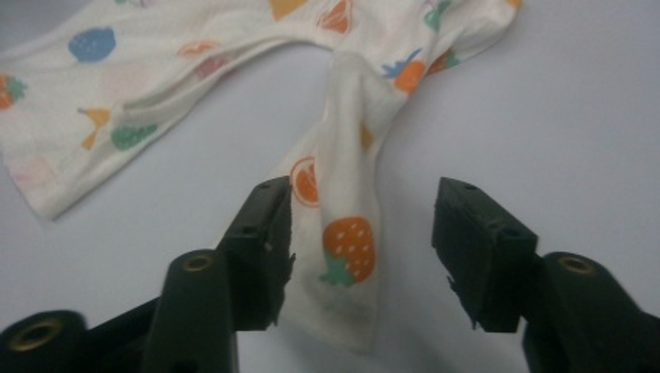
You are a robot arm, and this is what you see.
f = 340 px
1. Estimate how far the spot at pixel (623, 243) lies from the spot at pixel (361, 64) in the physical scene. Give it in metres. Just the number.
0.137
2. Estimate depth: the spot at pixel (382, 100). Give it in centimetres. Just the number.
15.3
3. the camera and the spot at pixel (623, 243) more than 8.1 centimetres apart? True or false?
true
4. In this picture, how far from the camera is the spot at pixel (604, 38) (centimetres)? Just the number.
20.2
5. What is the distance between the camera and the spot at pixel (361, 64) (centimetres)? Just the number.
15.8
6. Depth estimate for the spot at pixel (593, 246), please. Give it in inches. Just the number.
5.6
